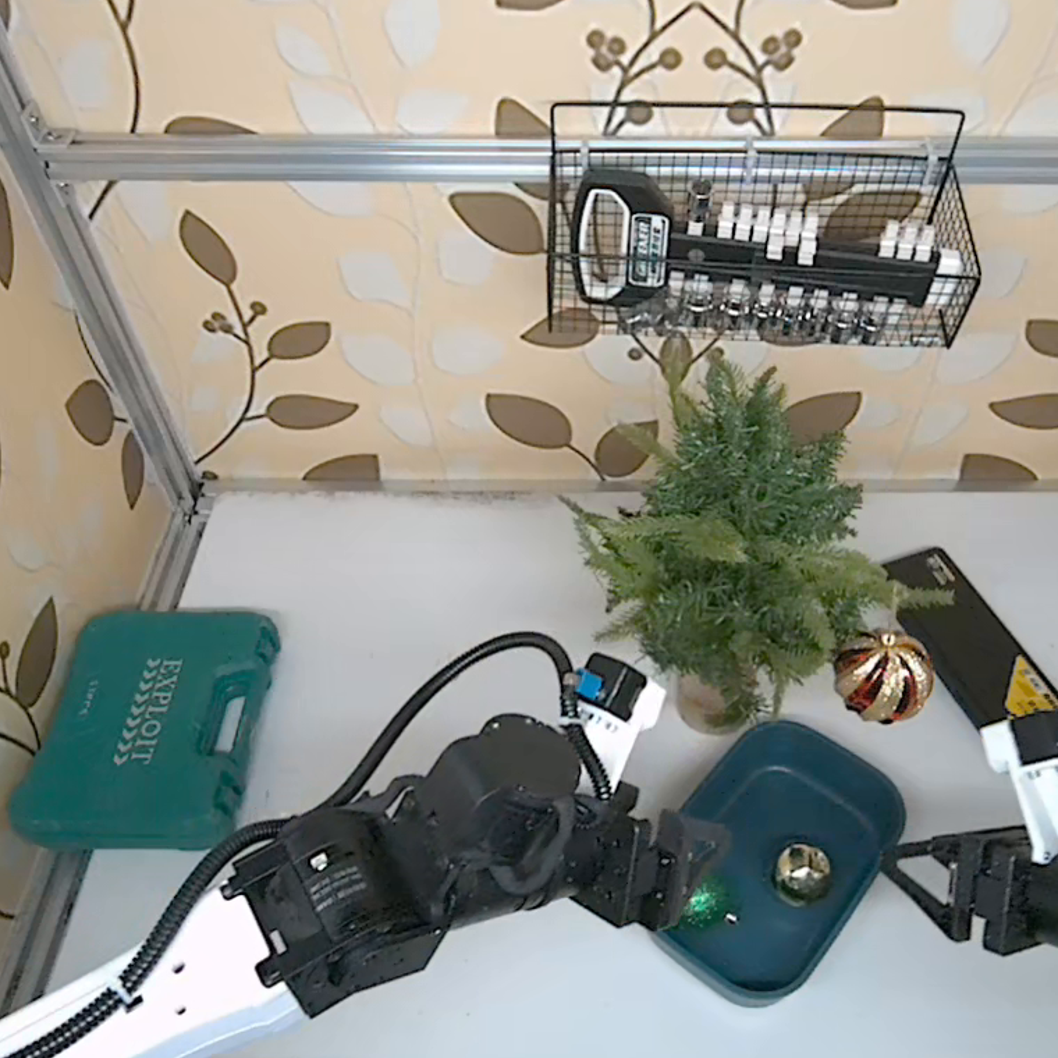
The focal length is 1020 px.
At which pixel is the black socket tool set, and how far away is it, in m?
(639, 241), 0.859 m
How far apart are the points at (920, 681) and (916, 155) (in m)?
0.483
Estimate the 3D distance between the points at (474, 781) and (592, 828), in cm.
11.1
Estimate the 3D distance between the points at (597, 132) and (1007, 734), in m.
0.635
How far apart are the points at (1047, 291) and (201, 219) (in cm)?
86.0
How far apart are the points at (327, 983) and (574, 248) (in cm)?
62.6
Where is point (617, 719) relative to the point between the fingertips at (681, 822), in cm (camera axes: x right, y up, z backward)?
-4.3, 7.9, 8.6
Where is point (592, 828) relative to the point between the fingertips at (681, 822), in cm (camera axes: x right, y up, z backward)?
-5.7, 2.2, 11.4
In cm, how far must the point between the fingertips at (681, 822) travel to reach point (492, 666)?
16.4
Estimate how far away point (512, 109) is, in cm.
91.9
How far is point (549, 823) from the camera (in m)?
0.504
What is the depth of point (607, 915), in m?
0.590
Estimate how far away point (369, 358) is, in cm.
113.2
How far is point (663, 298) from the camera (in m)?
0.902
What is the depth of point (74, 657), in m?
1.027
